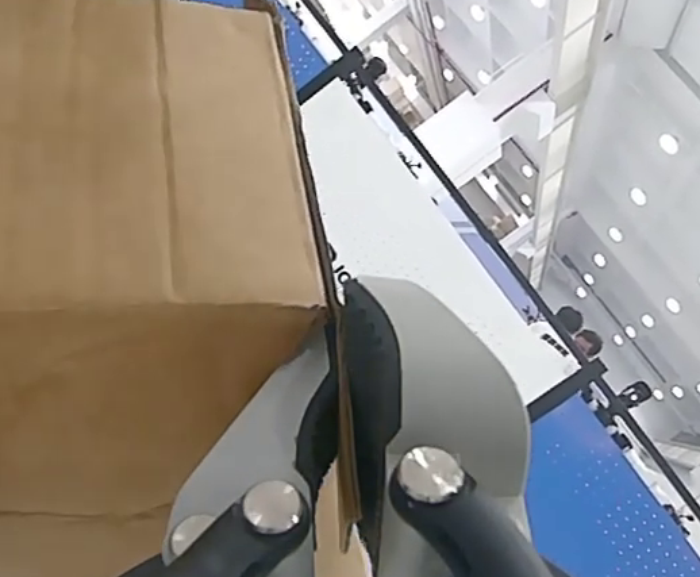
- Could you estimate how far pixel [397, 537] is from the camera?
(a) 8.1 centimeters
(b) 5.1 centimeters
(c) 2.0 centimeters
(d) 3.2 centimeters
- (a)
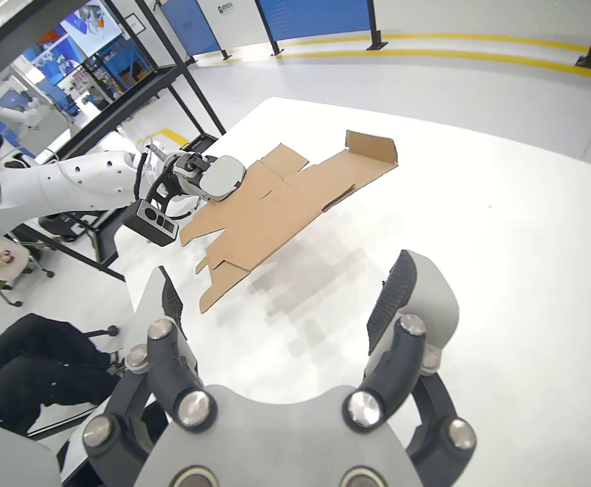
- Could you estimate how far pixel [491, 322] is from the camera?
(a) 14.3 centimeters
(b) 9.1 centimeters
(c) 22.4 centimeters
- (c)
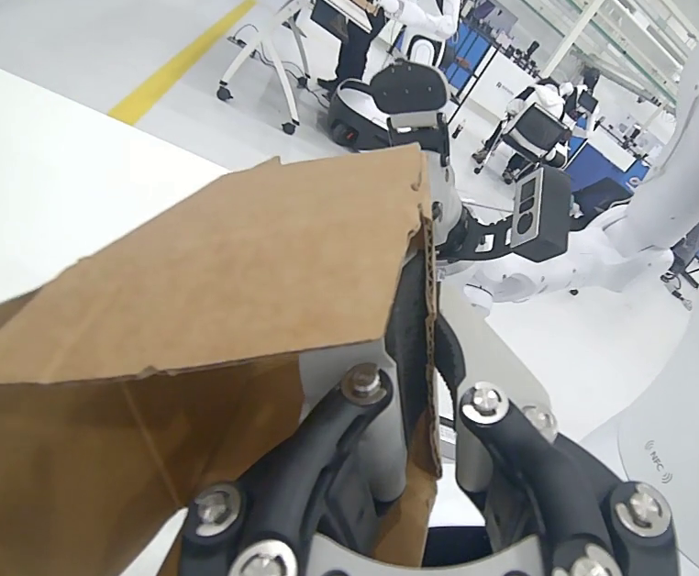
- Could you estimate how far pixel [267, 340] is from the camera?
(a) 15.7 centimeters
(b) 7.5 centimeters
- (b)
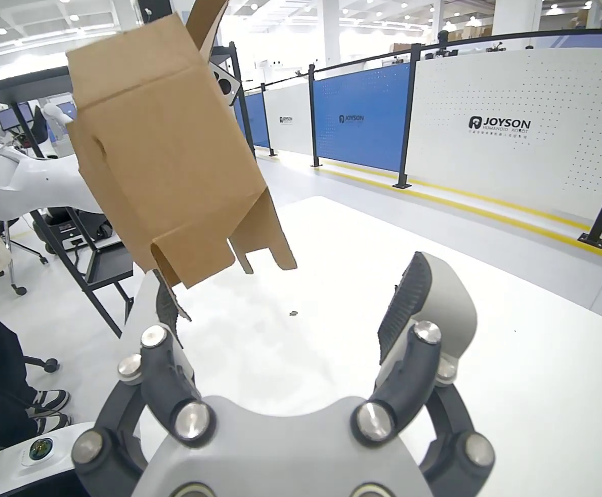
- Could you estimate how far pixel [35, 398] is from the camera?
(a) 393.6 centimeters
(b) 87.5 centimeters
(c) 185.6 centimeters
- (b)
